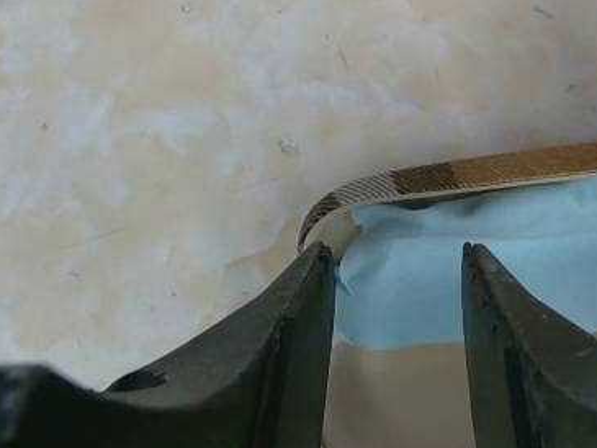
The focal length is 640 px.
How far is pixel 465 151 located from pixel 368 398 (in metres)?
0.089

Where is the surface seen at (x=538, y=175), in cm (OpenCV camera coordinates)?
(6.3, -1.3, 16.0)

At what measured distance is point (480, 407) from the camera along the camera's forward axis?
0.373ft

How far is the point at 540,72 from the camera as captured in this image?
217 millimetres

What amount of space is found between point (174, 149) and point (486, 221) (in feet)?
0.358

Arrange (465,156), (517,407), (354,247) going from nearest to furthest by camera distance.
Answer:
(517,407) < (354,247) < (465,156)

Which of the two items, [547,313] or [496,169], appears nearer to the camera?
[547,313]

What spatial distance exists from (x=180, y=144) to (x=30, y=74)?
0.058 metres

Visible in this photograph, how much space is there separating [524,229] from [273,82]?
10.0 cm

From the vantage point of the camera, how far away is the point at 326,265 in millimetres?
137

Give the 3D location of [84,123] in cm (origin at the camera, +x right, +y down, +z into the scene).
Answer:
(-7.2, -3.5, 22.9)

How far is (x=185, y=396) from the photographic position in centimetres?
6.9

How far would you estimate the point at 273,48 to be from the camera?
0.226 m

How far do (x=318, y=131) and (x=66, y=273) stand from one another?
0.313ft

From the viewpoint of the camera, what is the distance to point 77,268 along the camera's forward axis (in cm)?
22.4

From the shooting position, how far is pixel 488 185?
0.162 metres

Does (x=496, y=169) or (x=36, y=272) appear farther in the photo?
(x=36, y=272)

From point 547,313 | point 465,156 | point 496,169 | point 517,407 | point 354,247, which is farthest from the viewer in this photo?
point 465,156

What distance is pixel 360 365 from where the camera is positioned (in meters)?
0.201

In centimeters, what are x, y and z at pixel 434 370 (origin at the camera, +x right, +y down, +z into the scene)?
(4.2, 4.5, 19.7)

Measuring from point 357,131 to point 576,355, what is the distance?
149 millimetres

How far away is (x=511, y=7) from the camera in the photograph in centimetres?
22.0
